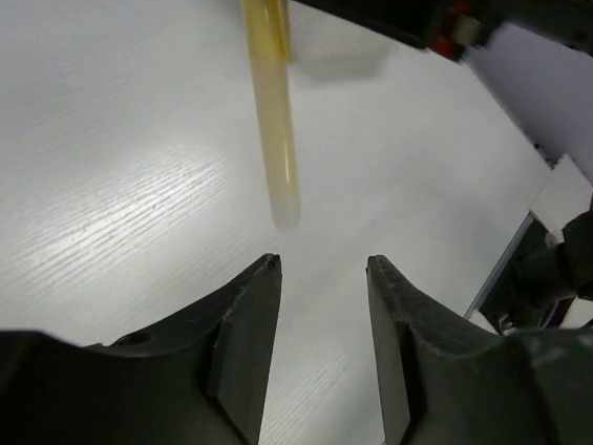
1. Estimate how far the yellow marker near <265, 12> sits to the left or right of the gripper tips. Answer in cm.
Left by 2.4 centimetres.
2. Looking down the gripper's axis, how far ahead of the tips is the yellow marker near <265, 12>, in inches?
3.5 inches.
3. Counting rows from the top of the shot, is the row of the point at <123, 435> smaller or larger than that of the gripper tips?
Larger.
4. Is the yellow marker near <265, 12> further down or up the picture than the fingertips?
Up.
